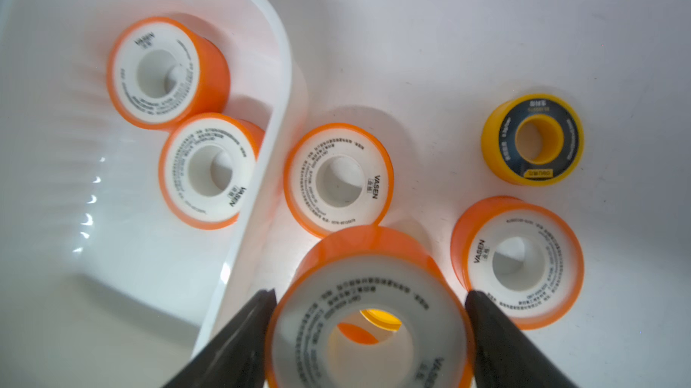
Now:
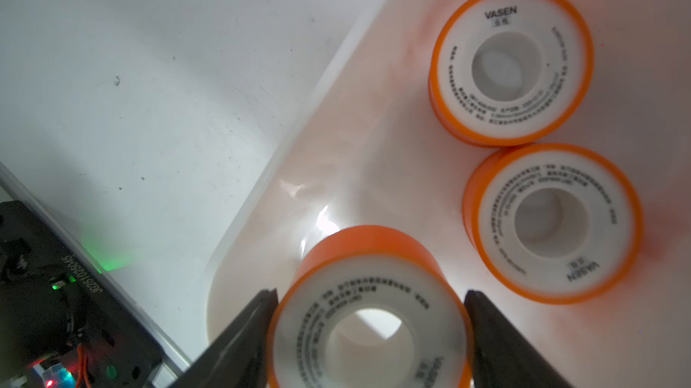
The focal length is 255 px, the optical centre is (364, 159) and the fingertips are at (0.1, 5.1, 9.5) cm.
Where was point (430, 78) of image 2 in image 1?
[111, 96]
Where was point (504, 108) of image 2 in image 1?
[163, 101]
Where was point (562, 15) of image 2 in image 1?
[180, 31]
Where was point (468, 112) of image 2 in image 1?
[142, 111]
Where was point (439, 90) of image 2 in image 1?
[120, 102]
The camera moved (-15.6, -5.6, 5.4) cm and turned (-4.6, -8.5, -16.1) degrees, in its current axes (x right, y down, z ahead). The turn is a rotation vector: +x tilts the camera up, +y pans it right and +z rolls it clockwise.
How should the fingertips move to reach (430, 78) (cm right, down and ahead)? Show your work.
Same point in image 1: (111, 96)
Lens distortion: small
Corrected for the turn = (111, 96) rotated by (4.6, 8.5, 16.1) degrees = (197, 25)
Shift in x = 197 - 430 = -233 px
Pixels from centre = 197 - 364 = -167 px
Depth = (focal length * move right - pixels from centre * move ahead) / shift = (255 * (-15.6) - (-167) * 5.4) / (-233) = (-3978 - (-901.8)) / (-233) = -3076.2 / (-233) = 13.2 cm
Right of the camera: about 3.4 cm
Down from the camera: about -3.9 cm
Offset = (right, down, depth) - fingertips = (3.4, -3.9, 13.2) - (0.1, 5.1, 9.5) = (3.3, -9.0, 3.7) cm
Between the fingers? no
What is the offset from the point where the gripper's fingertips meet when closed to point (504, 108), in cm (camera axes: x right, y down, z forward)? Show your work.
Same point in image 1: (163, 101)
Lens distortion: small
Corrected for the turn = (163, 101) rotated by (4.6, 8.5, 16.1) degrees = (237, 40)
Shift in x = 237 - 504 = -267 px
Pixels from centre = 237 - 364 = -127 px
Depth = (focal length * move right - pixels from centre * move ahead) / shift = (255 * (-15.6) - (-127) * 5.4) / (-267) = (-3978 - (-685.8)) / (-267) = -3292.2 / (-267) = 12.3 cm
Right of the camera: about 6.8 cm
Down from the camera: about -2.3 cm
Offset = (right, down, depth) - fingertips = (6.8, -2.3, 12.3) - (0.1, 5.1, 9.5) = (6.7, -7.4, 2.8) cm
Between the fingers? no
